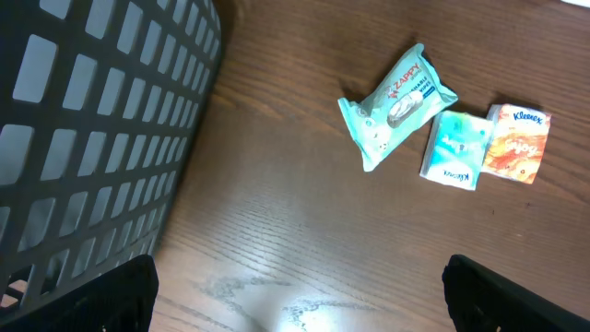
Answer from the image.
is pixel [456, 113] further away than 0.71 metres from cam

no

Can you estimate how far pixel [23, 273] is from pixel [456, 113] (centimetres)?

35.3 centimetres

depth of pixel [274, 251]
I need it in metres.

0.351 metres

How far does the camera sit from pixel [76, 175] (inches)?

6.2 inches

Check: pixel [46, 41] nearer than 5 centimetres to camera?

no

